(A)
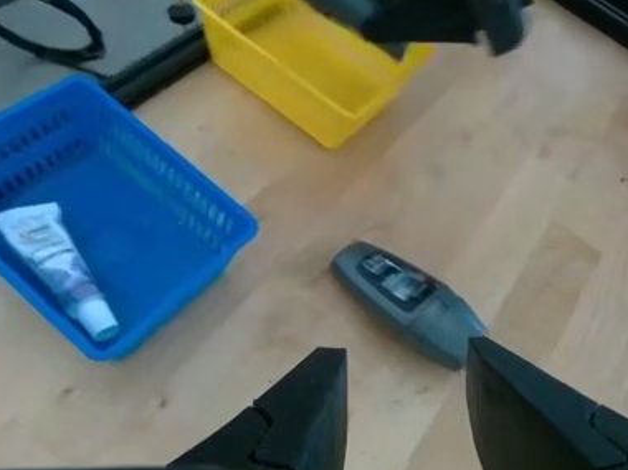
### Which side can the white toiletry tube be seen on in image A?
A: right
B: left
B

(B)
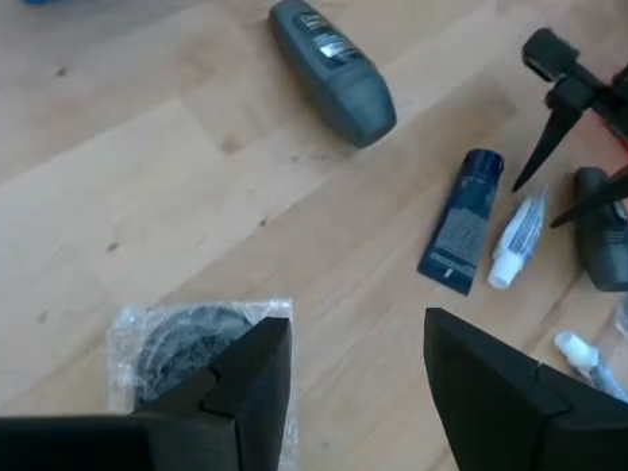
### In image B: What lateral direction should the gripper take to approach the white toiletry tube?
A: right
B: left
A

